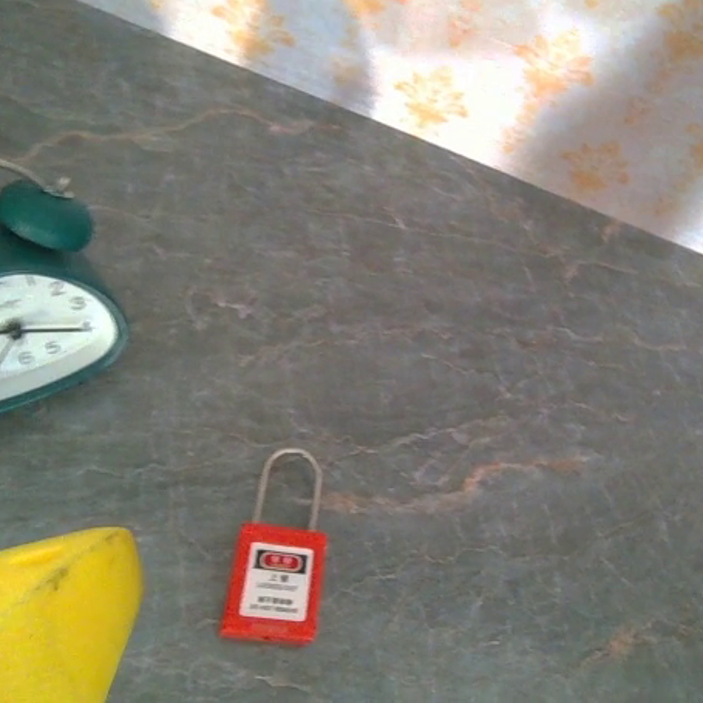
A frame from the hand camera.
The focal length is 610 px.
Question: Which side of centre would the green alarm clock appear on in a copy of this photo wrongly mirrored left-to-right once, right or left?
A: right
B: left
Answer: A: right

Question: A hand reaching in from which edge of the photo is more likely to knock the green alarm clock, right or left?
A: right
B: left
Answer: B: left

